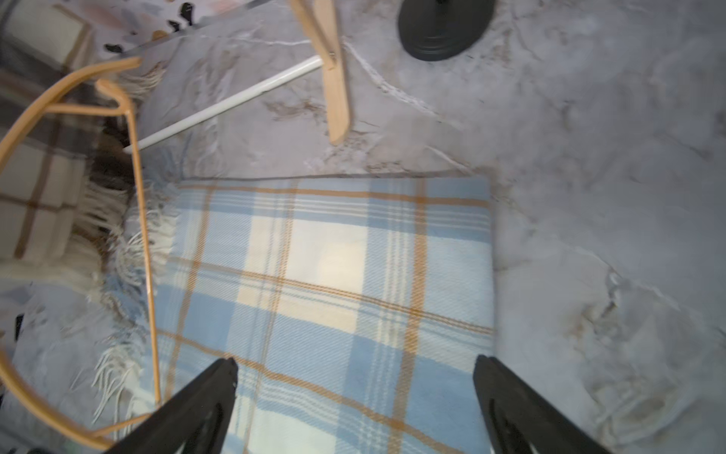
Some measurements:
Distance to the surface at <503, 78> exceeds distance to the surface at <435, 425> by how much? In mm, please. ~45 mm.
How far from the camera would you say the surface at <574, 84> is? In mm, please. ~243 mm.
Would the surface at <188, 348> be more than 460 mm from the camera in this shot? Answer yes or no. No.
Looking at this photo, is the surface at <214, 435> farther from the camera than the surface at <483, 150>? Answer yes or no. No.
What is the depth value of the surface at <212, 404>? In mm, please. ~81 mm.
Measure the straight-line distance from the surface at <214, 435> to the surface at <483, 150>. In mm, please. ~285 mm.
Measure the straight-line distance from the surface at <188, 348> to the surface at <503, 78>. In mm, please. ~483 mm.
